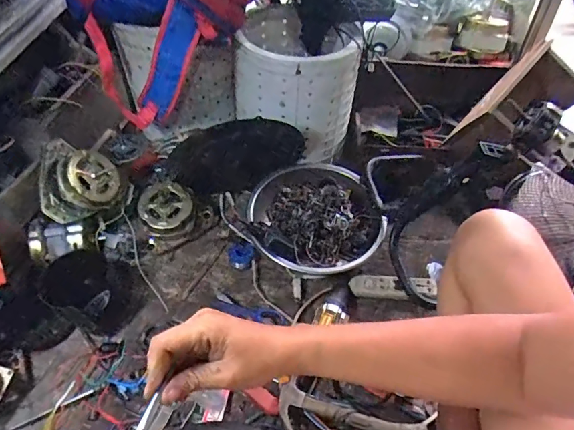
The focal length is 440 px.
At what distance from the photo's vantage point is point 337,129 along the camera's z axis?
1016mm

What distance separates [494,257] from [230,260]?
574 mm

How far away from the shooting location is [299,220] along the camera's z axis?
3.120 feet

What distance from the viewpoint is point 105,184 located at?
90.0cm

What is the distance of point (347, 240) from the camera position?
3.073 ft

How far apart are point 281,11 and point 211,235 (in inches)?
21.86

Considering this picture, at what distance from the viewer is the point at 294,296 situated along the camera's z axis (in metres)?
0.906

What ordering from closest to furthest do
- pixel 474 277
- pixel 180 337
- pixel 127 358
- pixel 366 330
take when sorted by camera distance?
pixel 180 337 < pixel 366 330 < pixel 474 277 < pixel 127 358

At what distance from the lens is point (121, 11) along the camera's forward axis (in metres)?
0.871

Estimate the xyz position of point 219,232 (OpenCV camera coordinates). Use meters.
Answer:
(-0.151, 0.040, 1.010)

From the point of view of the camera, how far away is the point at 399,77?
3.545 feet

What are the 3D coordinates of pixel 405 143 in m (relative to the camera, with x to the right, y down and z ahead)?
(0.305, -0.184, 1.119)

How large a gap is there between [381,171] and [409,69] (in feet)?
0.859

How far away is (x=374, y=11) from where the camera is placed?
0.958m

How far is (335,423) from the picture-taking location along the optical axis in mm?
709

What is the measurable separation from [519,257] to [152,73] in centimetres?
72.6

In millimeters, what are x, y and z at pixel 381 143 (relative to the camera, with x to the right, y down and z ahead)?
(240, -179, 1104)

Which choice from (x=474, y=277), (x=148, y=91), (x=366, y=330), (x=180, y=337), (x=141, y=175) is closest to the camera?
(x=180, y=337)

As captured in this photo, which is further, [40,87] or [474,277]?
[40,87]

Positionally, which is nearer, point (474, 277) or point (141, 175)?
point (474, 277)

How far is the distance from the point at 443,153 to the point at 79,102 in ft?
2.696

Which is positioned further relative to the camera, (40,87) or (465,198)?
(465,198)

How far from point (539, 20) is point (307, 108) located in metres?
0.680
